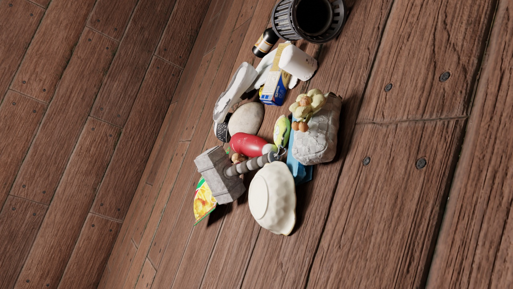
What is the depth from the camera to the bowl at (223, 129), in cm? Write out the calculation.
Edge pixels: (229, 112), (227, 143)
True size across the line of sight ≈ 12.0 cm
Size in the image = √((229 - 227)² + (143 - 112)²) = 31 px
Focal length ≈ 370 px
Distance = focal length × true size / size in the image = 370 × 12.0 / 31 = 143.2 cm
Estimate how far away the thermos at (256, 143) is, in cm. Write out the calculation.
Edge pixels: (231, 136), (277, 152)
True size across the line of sight ≈ 15.5 cm
Size in the image = √((277 - 231)² + (152 - 136)²) = 49 px
Distance = focal length × true size / size in the image = 370 × 15.5 / 49 = 117.0 cm
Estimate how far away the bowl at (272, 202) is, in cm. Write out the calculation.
Edge pixels: (275, 160), (275, 234)
True size across the line of sight ≈ 18.7 cm
Size in the image = 234 - 160 = 74 px
Distance = focal length × true size / size in the image = 370 × 18.7 / 74 = 93.5 cm
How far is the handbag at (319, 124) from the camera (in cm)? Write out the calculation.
Edge pixels: (325, 93), (316, 164)
True size across the line of sight ≈ 16.7 cm
Size in the image = √((325 - 316)² + (164 - 93)²) = 72 px
Distance = focal length × true size / size in the image = 370 × 16.7 / 72 = 85.8 cm
